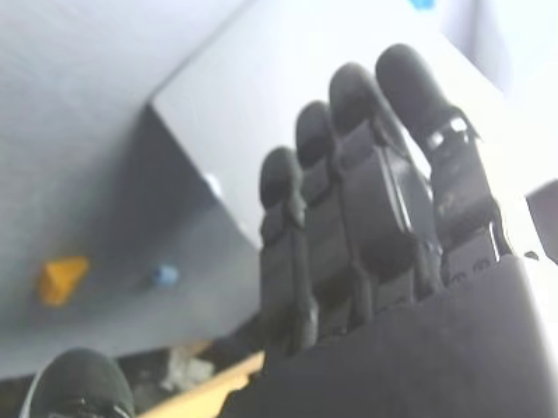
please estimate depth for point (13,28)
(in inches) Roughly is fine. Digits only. 8
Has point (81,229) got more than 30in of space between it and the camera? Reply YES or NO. NO
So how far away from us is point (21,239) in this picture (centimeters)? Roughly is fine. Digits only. 32
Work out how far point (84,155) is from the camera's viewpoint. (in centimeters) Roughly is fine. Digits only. 30
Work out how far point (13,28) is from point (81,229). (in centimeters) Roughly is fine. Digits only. 17
